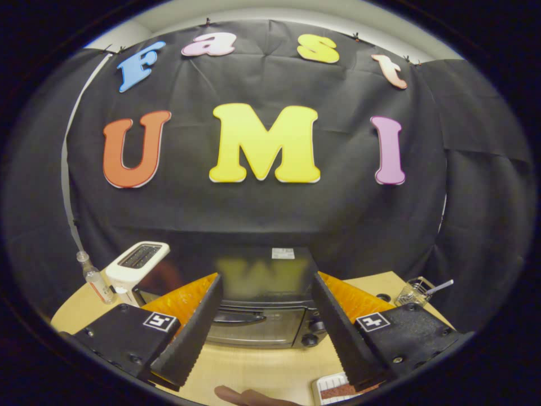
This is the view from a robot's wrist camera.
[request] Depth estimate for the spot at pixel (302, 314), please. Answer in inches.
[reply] It's about 8.3 in away.
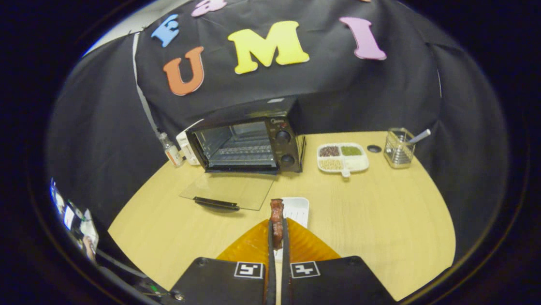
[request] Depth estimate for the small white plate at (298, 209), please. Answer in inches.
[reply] It's about 12.6 in away.
